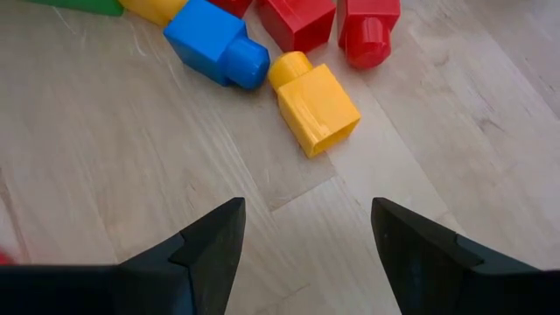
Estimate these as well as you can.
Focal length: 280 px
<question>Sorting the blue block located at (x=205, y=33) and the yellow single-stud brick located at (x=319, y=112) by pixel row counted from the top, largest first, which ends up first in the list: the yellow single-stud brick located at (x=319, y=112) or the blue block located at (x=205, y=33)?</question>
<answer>The yellow single-stud brick</answer>
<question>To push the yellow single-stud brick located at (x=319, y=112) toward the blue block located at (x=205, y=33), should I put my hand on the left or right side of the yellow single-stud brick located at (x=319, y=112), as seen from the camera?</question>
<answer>Right</answer>
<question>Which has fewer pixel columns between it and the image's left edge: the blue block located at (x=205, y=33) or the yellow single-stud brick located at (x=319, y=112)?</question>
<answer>The blue block</answer>
